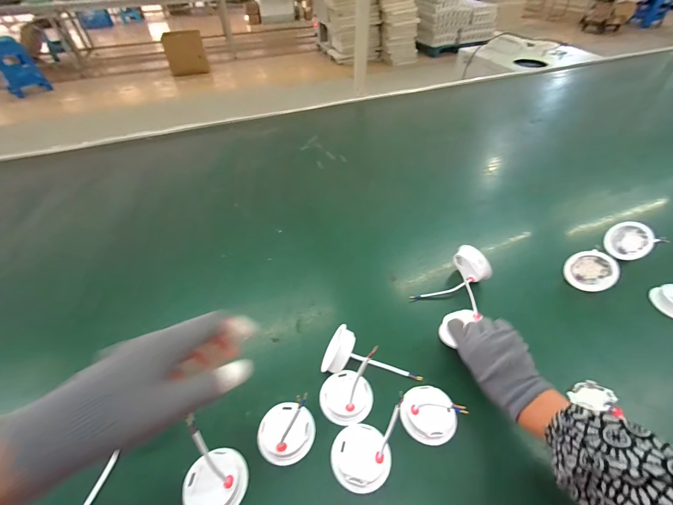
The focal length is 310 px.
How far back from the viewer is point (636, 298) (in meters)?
0.566

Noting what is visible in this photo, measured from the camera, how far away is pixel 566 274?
0.586 m

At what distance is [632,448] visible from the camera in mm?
278

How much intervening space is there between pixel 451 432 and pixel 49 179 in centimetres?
124.6

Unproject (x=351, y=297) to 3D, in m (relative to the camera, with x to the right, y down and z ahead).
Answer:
(0.032, 0.096, 0.666)

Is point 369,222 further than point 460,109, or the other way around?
point 460,109

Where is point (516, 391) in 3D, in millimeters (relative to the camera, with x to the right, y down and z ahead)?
(219, 169, 374)

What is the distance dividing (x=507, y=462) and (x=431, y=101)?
1.590 meters

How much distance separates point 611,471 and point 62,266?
3.212 feet

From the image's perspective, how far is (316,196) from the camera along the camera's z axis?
85.4 centimetres

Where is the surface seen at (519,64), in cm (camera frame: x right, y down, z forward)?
(111.9, -114.7, 189.2)

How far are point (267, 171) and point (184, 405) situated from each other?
769mm

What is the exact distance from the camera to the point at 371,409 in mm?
435

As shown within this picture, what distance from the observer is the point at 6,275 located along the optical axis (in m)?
0.651

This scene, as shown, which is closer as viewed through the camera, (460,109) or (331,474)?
(331,474)

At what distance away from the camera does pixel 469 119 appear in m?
1.618

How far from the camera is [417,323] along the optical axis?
641mm

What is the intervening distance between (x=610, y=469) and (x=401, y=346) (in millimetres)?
377

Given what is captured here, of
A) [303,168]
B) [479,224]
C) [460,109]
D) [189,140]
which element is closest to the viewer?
[479,224]

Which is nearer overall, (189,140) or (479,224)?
(479,224)

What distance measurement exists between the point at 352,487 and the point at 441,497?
0.353 feet

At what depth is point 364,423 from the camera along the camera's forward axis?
1.366 ft

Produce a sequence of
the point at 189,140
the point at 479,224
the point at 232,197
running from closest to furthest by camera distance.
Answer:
the point at 479,224 → the point at 232,197 → the point at 189,140
